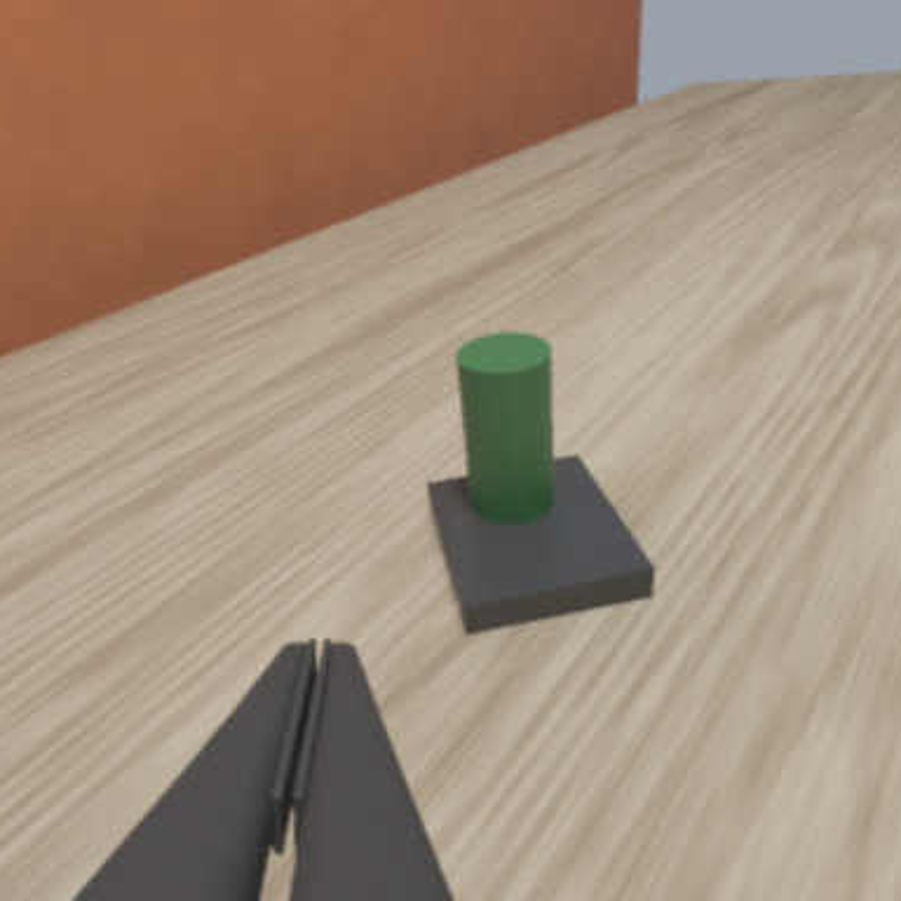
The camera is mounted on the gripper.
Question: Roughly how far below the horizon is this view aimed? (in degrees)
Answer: 33°.

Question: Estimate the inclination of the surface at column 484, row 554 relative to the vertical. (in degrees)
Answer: 90°.

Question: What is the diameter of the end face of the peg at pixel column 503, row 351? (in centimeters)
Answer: 3.0 centimeters.

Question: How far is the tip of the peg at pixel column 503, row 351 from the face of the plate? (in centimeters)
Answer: 5.7 centimeters.

